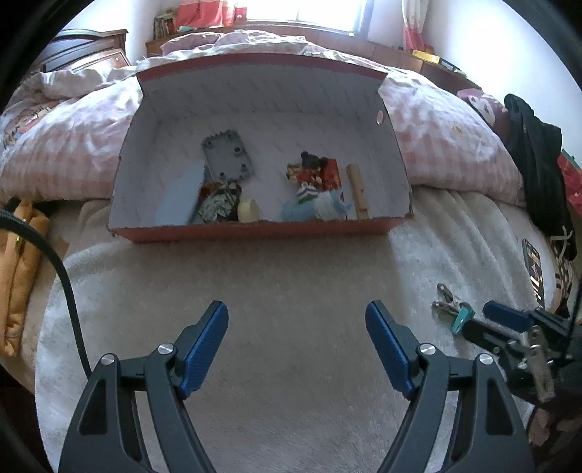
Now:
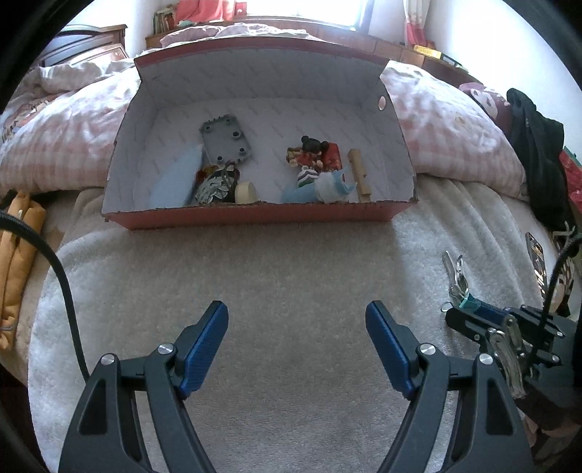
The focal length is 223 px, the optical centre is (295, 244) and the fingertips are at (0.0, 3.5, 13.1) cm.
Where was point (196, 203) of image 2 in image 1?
[201, 221]
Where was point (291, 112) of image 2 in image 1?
[291, 128]
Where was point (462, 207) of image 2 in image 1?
[457, 218]
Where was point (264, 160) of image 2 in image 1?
[265, 176]
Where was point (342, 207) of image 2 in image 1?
[340, 224]
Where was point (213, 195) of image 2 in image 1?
[217, 213]
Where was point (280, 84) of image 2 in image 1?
[281, 99]
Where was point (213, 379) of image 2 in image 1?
[219, 387]
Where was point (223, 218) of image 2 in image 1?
[226, 235]
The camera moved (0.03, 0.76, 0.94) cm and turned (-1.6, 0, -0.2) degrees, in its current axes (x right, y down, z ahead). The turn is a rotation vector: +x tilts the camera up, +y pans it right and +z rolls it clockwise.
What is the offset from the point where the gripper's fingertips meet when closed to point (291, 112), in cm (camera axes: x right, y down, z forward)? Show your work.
Match in image 1: (291, 128)
Lens distortion: too large to triangulate
Estimated depth: about 22.9 cm
Right of the camera: about -0.6 cm
Down from the camera: about -15.3 cm
From the fingertips = (right, down, depth) - fingertips = (-0.6, -15.3, 22.9) - (0.0, 3.5, 13.1) = (-0.6, -18.8, 9.8) cm
Between the fingers? no
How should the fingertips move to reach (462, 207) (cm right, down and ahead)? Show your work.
Match in image 1: (457, 218)
Lens distortion: too large to triangulate
Estimated depth: about 23.6 cm
Right of the camera: about 22.3 cm
Down from the camera: about -4.9 cm
From the fingertips = (right, down, depth) - fingertips = (22.3, -4.9, 23.6) - (0.0, 3.5, 13.1) = (22.3, -8.4, 10.5) cm
Between the fingers? no
